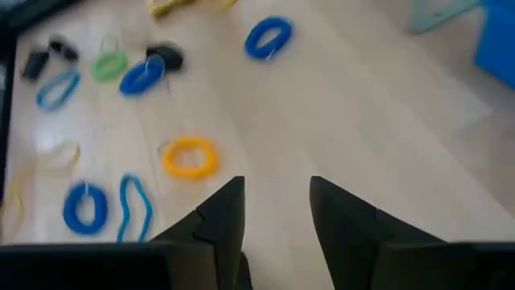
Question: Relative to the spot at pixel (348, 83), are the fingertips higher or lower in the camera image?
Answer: Lower.

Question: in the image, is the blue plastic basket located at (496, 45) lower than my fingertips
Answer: No.

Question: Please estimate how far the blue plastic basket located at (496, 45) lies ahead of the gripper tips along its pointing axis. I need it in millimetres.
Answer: Roughly 108 millimetres.

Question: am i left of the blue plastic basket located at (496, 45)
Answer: Yes.

